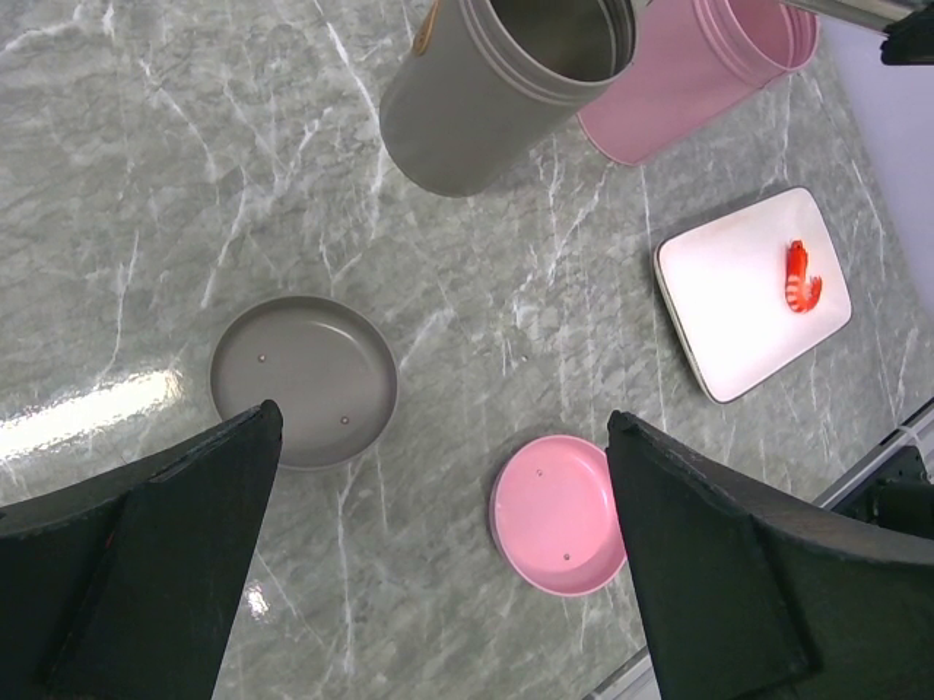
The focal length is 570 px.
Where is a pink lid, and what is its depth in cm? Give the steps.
Position in the image: (552, 506)
Endpoints: (537, 440), (570, 595)
Size in pixels = sqrt((570 - 537)^2 + (595 - 440)^2) = 158 px
Physical size ≈ 11.1 cm
Distance from the camera = focal length * physical size / size in pixels = 570 * 11.1 / 158 = 40.0 cm
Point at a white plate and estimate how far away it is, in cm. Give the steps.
Position in the image: (721, 270)
Endpoints: (725, 215), (787, 364)
Size in pixels = sqrt((787 - 725)^2 + (364 - 215)^2) = 161 px
Physical size ≈ 15.3 cm
Distance from the camera = focal length * physical size / size in pixels = 570 * 15.3 / 161 = 54.2 cm
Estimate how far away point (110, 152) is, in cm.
33.8
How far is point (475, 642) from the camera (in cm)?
39.7
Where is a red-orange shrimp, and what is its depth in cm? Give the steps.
Position in the image: (803, 295)
Endpoints: (803, 244), (803, 312)
Size in pixels = 312 - 244 = 68 px
Physical size ≈ 7.0 cm
Distance from the camera = focal length * physical size / size in pixels = 570 * 7.0 / 68 = 58.7 cm
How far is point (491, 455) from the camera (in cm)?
42.2
